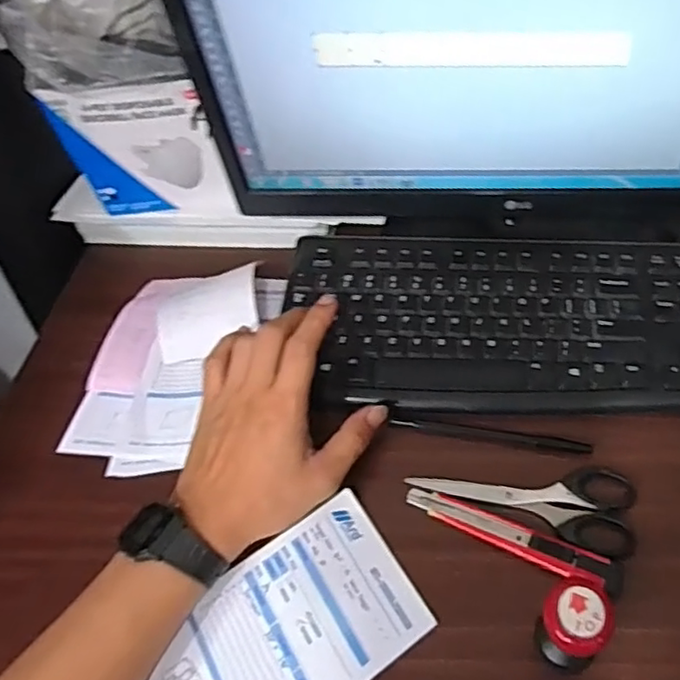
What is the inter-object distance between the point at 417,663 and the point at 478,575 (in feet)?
0.196

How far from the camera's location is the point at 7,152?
572 millimetres

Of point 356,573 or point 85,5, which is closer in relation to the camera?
point 356,573

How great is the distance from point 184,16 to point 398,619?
0.389 m

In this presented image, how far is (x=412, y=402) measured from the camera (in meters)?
0.449

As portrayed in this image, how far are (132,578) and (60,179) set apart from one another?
378mm

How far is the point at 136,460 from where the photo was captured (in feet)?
1.589

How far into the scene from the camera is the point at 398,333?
47.6cm

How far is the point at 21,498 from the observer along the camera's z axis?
48.8 cm

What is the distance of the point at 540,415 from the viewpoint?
0.432 meters

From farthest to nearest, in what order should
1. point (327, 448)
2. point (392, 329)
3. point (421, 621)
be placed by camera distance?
point (392, 329), point (327, 448), point (421, 621)

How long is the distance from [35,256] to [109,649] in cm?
39.0

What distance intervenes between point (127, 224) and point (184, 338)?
0.136 meters

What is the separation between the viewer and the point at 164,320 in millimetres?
520

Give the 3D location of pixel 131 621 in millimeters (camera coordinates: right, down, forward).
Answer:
(-104, 149, 373)

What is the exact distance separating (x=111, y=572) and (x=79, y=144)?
318 millimetres

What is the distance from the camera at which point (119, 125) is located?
1.644ft

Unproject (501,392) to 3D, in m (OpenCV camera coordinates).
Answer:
(0.124, 0.039, 0.440)

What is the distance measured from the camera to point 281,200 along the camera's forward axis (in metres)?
0.490

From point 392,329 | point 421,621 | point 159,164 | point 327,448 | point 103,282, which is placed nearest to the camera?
point 421,621

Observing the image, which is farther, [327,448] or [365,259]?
[365,259]

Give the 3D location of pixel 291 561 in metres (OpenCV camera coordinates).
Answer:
(-0.024, 0.141, 0.419)
